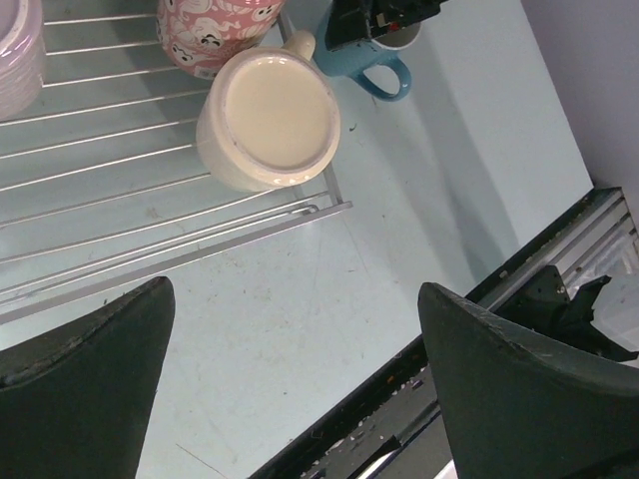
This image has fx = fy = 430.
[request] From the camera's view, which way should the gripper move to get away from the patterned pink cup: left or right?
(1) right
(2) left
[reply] 1
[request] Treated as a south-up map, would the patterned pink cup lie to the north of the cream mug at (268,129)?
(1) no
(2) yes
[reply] 1
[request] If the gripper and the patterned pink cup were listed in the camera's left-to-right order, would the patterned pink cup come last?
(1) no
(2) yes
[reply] 1
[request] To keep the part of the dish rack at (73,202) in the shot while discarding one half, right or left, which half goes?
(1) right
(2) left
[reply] 1
